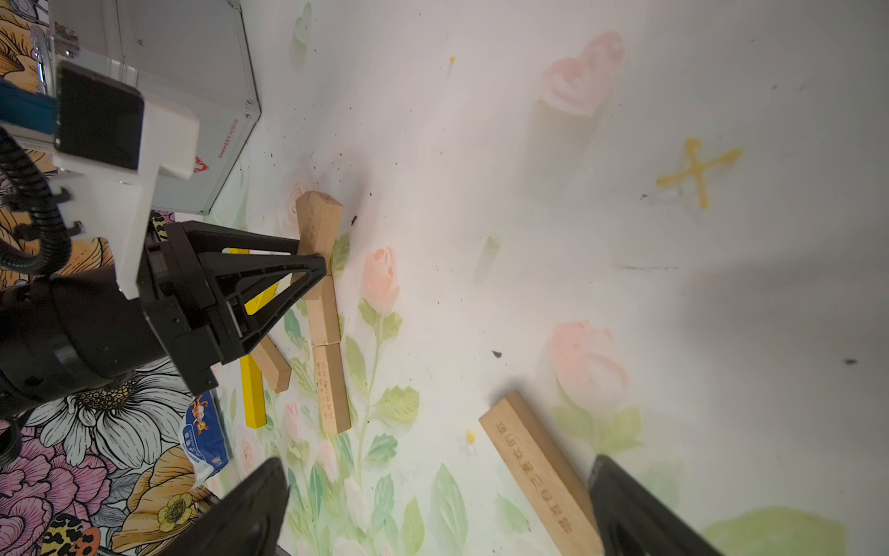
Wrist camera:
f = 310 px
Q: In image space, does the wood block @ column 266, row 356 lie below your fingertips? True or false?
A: False.
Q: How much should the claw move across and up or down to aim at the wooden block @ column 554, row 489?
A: Move 5.8 centimeters to the right and 6.4 centimeters down.
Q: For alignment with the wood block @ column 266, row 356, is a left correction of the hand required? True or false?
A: true
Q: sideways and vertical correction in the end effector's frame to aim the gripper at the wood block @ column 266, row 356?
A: The sideways and vertical offset from the gripper's axis to the wood block @ column 266, row 356 is 20.3 centimeters to the left and 14.2 centimeters down.
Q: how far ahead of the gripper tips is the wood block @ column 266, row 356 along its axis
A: 23.4 centimeters or so.
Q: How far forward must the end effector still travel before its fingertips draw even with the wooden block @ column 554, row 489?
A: Still 3.6 centimeters.
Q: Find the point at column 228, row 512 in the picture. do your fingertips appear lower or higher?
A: In the picture, the fingertips appear higher than the point at column 228, row 512.
